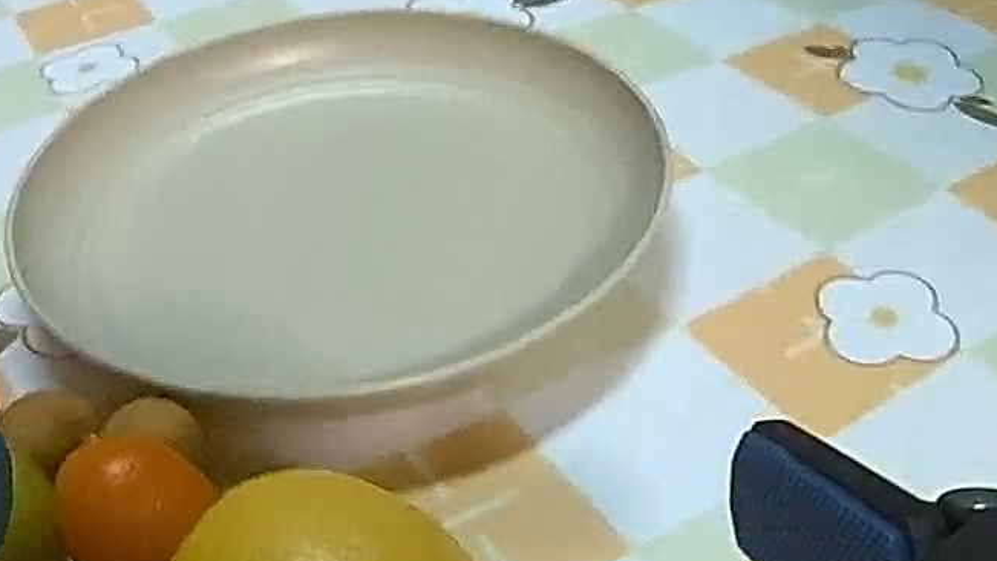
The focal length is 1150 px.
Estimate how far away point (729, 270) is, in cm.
31.4
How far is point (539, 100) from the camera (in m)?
0.380
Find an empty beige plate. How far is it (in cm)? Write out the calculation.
Pixel: (343, 193)
Edge pixels: (9, 255), (667, 159)
Apparent span = sqrt((667 - 9)^2 + (255 - 159)^2) = 665 px
True span: about 19.2 cm
Depth = focal length * true span / apparent span = 1150 * 19.2 / 665 = 33.2 cm
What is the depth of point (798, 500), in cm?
11.2
